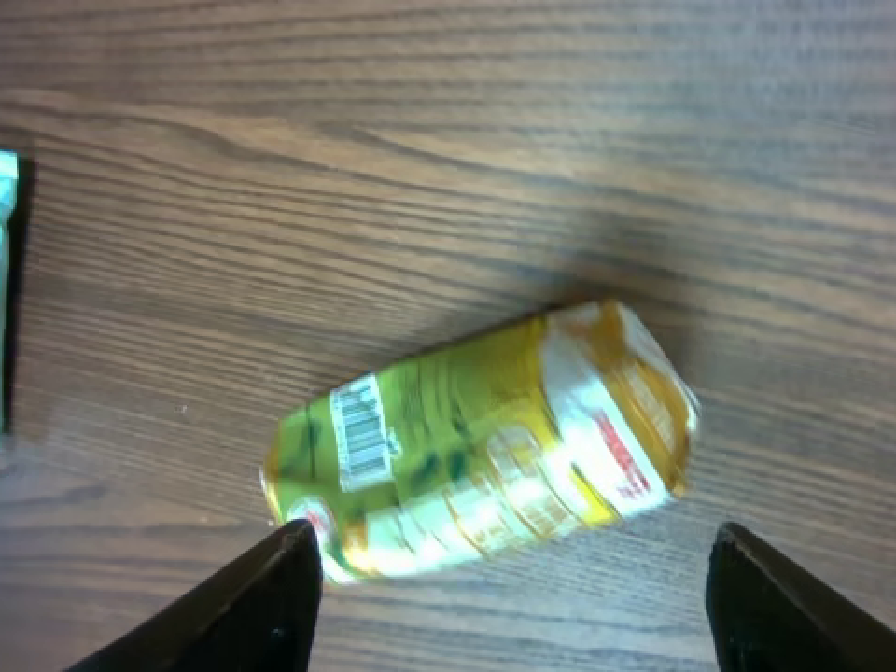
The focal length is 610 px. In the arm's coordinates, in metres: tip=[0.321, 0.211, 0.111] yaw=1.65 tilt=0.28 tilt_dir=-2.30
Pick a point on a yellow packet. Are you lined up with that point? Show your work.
Yellow packet: at (506, 441)
Spot straight below the gripper: (561, 409)
Error right in the image ≈ -0.015 m
Error up in the image ≈ -0.011 m
Image right, in the arm's axes = (cos(yaw), sin(yaw)) = (cos(1.65), sin(1.65)) = (-0.079, 0.997)
Image up, in the arm's axes = (-sin(yaw), cos(yaw)) = (-0.997, -0.079)
Move = error right × image right + error up × image up = -0.015 × (-0.079, 0.997) + (-0.011) × (-0.997, -0.079) = (0.012, -0.014) m
Goal = tip + move = (0.321, 0.211) + (0.012, -0.014) = (0.333, 0.197) m
Distance to move = √(0.012² + (-0.014)²) = 0.018 m
Lined up (within 0.02 m)? 0.018 < 0.02, so yes
